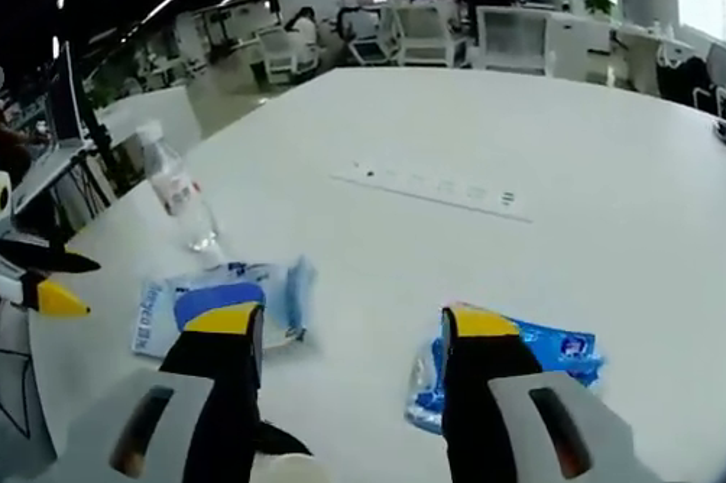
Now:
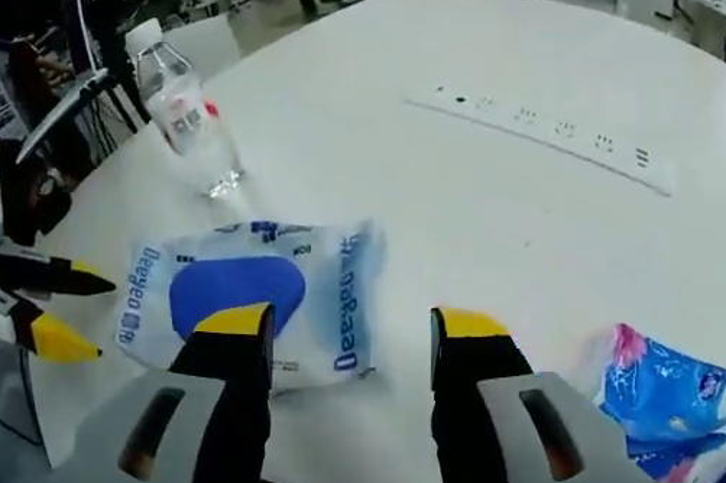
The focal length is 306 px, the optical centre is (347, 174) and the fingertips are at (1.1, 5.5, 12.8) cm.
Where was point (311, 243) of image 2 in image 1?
[268, 273]
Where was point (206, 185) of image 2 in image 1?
[194, 241]
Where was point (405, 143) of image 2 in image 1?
[329, 207]
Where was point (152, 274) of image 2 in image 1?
[158, 301]
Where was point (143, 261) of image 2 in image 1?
[150, 292]
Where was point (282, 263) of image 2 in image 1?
[250, 286]
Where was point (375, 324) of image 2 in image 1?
[308, 321]
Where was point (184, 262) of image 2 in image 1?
[182, 292]
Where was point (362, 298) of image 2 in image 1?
[300, 306]
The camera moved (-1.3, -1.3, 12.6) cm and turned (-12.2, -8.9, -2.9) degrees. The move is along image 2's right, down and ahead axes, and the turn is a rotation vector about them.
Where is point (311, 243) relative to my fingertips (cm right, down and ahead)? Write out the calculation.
In image 1: (268, 273)
Lens distortion: too large to triangulate
Depth by eye ≈ 20.2 cm
Right of the camera = (x − centre x) × depth / focal length = (311 − 347) × 20.2 / 306 = -2.4 cm
Down from the camera = (y − centre y) × depth / focal length = (243 − 174) × 20.2 / 306 = 4.6 cm
From the fingertips = (right, down, depth) − fingertips = (-2.4, 4.6, 20.2) − (1.1, 5.5, 12.8) = (-3.5, -0.9, 7.4) cm
Would closing now pinch that exact spot? no
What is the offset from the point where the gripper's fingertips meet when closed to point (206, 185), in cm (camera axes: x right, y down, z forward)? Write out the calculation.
In image 1: (194, 241)
Lens distortion: too large to triangulate
Depth by eye ≈ 27.0 cm
Right of the camera ≈ -13.6 cm
Down from the camera ≈ 1.1 cm
From the fingertips = (right, down, depth) − fingertips = (-13.6, 1.1, 27.0) − (1.1, 5.5, 12.8) = (-14.7, -4.4, 14.2) cm
Would closing now pinch that exact spot? no
